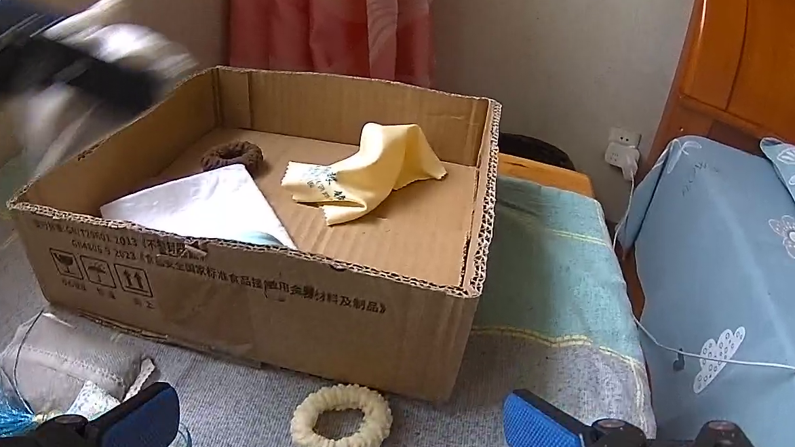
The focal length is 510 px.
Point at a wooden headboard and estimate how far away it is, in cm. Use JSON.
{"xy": [750, 79], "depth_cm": 76.6}
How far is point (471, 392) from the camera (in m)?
0.253
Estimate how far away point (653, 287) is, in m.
0.875
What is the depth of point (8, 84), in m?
0.105
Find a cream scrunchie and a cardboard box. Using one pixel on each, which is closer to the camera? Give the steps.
Cream scrunchie: at (339, 397), depth: about 23.9 cm
Cardboard box: at (377, 296), depth: about 20.5 cm
Compare the depths: 20.5 < 23.9
Answer: cardboard box
